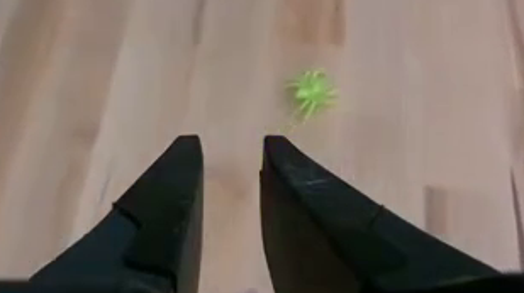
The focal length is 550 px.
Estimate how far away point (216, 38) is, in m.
0.338
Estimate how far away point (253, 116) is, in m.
0.310
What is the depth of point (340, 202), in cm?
7.7
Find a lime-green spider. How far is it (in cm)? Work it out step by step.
Position in the image: (311, 87)
Edge pixels: (293, 103), (328, 81)
Size in the image = √((328 - 293)² + (103 - 81)²) = 41 px
True size ≈ 2.4 cm
Depth = focal length · true size / size in the image = 550 · 2.4 / 41 = 32.2 cm
